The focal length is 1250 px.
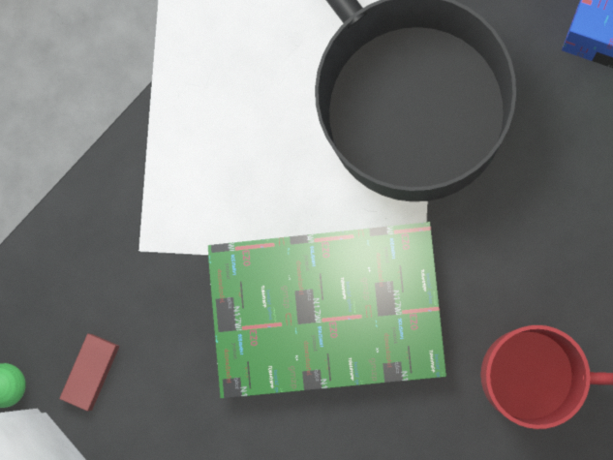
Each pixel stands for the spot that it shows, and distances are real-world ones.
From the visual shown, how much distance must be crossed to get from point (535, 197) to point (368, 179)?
174 mm

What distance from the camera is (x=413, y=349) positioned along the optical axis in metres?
1.098

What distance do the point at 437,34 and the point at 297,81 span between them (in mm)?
136

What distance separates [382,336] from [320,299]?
6.4 cm

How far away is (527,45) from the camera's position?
1.145 meters

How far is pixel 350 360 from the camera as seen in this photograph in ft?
3.616

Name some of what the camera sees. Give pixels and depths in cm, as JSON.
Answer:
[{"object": "mug", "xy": [539, 377], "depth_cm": 110.9}, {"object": "pot", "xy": [413, 95], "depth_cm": 114.6}, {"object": "block", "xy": [89, 372], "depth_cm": 113.6}, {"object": "ball", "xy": [3, 385], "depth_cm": 111.9}]

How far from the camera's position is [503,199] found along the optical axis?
113.3 centimetres

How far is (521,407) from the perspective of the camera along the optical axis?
1108 millimetres

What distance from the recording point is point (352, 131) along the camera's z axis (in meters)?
1.148

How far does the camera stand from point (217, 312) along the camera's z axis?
1118 mm

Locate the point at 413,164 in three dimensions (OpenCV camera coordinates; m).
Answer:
(0.098, -0.060, 1.139)

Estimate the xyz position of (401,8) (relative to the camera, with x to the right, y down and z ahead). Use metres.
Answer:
(0.083, -0.194, 1.093)

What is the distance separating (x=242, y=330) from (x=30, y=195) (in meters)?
1.124

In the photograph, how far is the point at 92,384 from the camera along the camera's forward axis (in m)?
1.134
